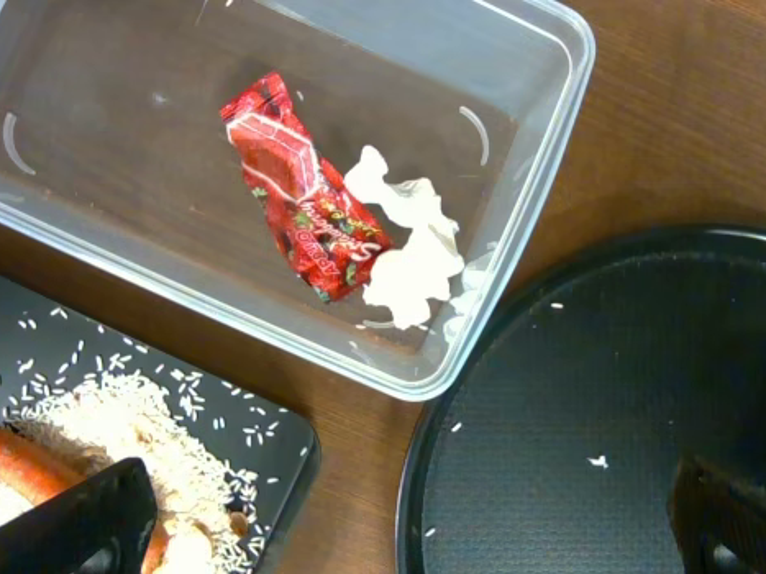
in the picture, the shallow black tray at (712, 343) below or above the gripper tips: above
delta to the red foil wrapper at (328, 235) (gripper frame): left: 0.051m, down: 0.033m, forward: 0.225m
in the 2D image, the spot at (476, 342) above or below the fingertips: above
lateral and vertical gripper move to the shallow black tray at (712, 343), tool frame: right: 0.182m, down: 0.097m
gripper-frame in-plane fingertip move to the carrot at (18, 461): left: 0.219m, down: 0.138m
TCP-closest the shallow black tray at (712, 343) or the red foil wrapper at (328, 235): the red foil wrapper
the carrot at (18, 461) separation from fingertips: 0.299m
